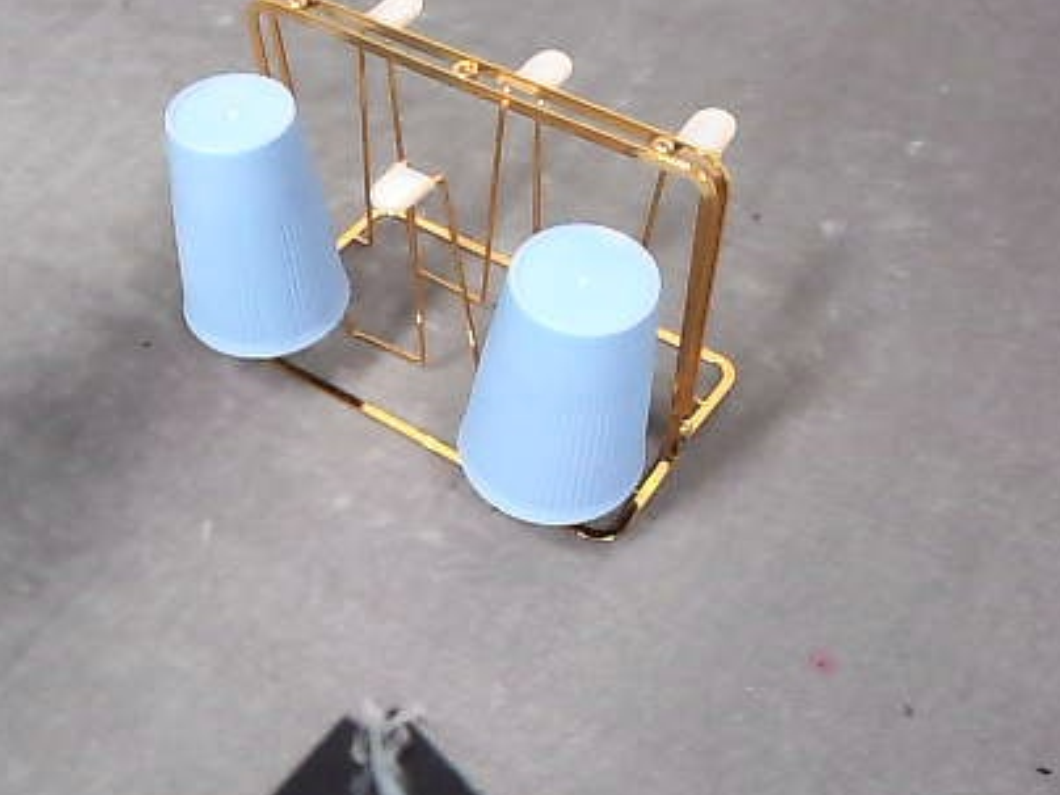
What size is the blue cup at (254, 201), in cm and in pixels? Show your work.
Physical size ≈ 12.3 cm
Edges: (239, 75), (273, 356)
Apparent size = √((273 - 239)² + (356 - 75)²) = 283 px
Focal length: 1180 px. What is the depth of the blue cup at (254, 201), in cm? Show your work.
Distance from the camera = focal length × physical size / apparent size = 1180 × 12.3 / 283 = 51.3 cm
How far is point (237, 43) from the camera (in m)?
0.768
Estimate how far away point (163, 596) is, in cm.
54.2
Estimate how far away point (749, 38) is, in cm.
73.1
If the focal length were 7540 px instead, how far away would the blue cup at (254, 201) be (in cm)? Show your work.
Distance from the camera = focal length × physical size / apparent size = 7540 × 12.3 / 283 = 327.7 cm
